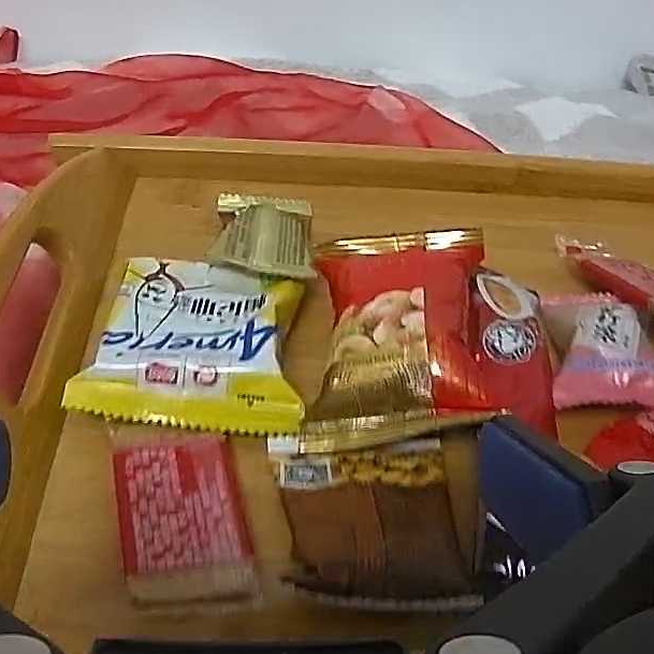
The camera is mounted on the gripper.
Q1. Set the gripper width for the pink wafer pack: how wide is it in inches?
A1. roughly 1.4 in

Q2. what depth is the pink wafer pack at
Measure in inches.
A2. roughly 8.3 in

